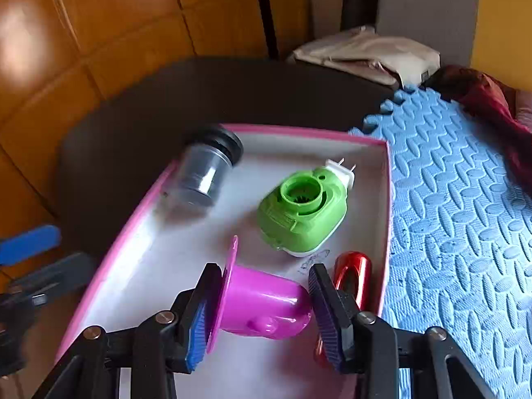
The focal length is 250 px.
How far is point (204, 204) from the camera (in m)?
0.20
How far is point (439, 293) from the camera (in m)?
0.14
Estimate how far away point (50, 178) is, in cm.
59.4
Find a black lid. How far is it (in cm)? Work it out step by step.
Location: (219, 137)
Endpoints: (193, 131), (242, 152)
Apparent size = sqrt((242 - 193)^2 + (152 - 131)^2) = 53 px
True size: about 4.8 cm
Depth = focal length * true size / apparent size = 250 * 4.8 / 53 = 22.6 cm
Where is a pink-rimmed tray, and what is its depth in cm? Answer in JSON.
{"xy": [259, 392], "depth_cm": 12.0}
